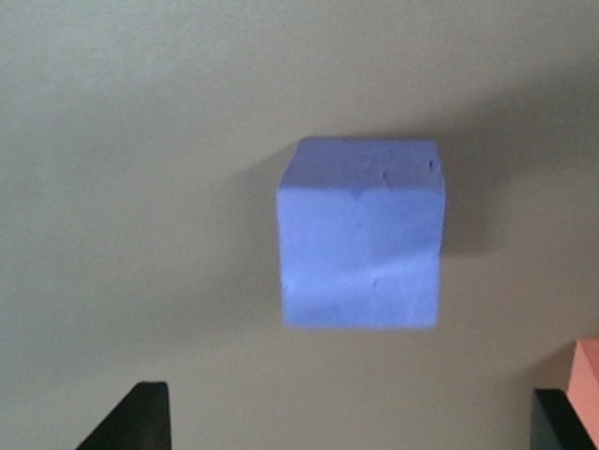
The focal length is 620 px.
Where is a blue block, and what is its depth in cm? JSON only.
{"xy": [361, 202], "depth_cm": 22.0}
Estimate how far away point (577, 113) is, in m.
0.270
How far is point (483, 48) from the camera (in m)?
0.260
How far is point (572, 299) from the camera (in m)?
0.306
